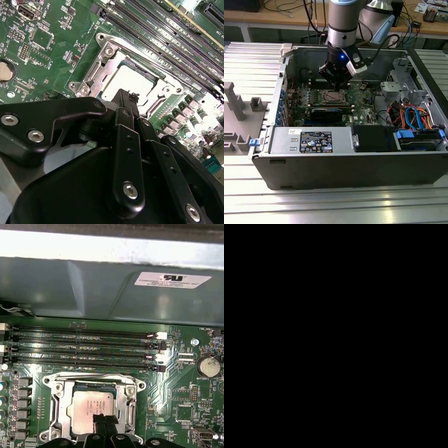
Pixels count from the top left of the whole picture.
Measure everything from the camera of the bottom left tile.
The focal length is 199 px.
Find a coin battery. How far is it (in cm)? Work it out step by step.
Position in the image: (208, 367)
Edge pixels: (196, 367), (220, 367)
Span in the image = 220 − 196 = 24 px
True span ≈ 2.3 cm
Depth = focal length × true span ÷ span in the image = 199 × 2.3 ÷ 24 = 19.1 cm
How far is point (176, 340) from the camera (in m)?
0.201
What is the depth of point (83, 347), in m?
0.197
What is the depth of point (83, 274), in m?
0.092
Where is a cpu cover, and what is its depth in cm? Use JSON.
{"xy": [63, 416], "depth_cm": 19.1}
